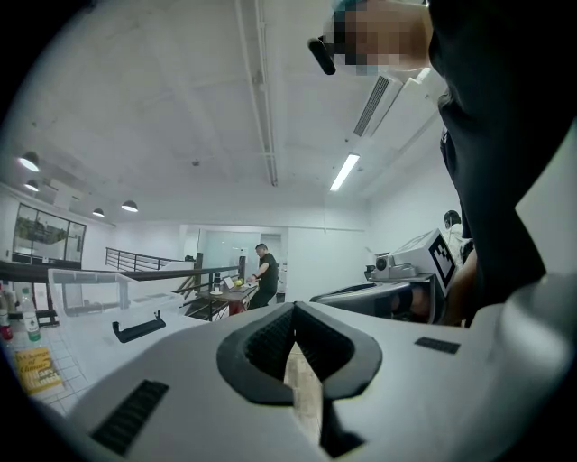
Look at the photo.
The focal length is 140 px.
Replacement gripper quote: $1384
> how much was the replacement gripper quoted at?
$1384
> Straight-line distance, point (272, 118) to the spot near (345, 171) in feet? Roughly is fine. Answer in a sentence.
The estimated distance from the spot near (345, 171) to point (272, 118) is 5 feet.
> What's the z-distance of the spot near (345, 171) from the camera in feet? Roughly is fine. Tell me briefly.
The depth of the spot near (345, 171) is 8 feet.
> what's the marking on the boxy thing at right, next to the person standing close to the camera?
It has a black and white blocky square pattern, like a fiducial marker.
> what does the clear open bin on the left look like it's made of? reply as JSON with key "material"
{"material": "clear plastic"}
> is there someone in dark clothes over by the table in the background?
Yes, a person in dark clothes is by the table in the background.
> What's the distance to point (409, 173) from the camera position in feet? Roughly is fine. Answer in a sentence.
The estimated depth of point (409, 173) from the camera is 8 feet.
